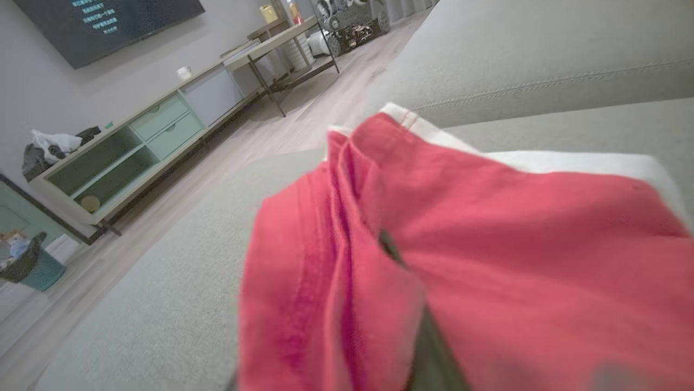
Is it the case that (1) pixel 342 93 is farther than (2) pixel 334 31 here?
No

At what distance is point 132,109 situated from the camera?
6.186 feet

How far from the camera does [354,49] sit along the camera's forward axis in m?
2.85

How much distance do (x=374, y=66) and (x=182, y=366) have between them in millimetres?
2263

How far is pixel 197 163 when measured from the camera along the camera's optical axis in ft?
6.78

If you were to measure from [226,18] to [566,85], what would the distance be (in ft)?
10.23

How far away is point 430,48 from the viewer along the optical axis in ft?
1.87

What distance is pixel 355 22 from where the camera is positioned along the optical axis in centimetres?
278.2

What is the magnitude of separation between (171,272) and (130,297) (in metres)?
0.07

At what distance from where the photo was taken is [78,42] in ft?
5.13

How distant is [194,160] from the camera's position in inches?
85.68

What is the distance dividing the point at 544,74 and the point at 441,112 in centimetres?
14.5

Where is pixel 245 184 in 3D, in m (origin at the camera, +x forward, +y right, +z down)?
(0.419, -0.159, -0.052)

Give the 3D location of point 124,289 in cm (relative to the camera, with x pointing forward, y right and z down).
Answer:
(34.6, -29.5, 9.6)

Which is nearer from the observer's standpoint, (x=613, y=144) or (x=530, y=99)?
(x=613, y=144)

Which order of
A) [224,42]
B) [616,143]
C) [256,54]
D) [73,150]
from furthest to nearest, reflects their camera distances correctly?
[224,42], [256,54], [73,150], [616,143]

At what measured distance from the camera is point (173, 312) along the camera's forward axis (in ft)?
0.83
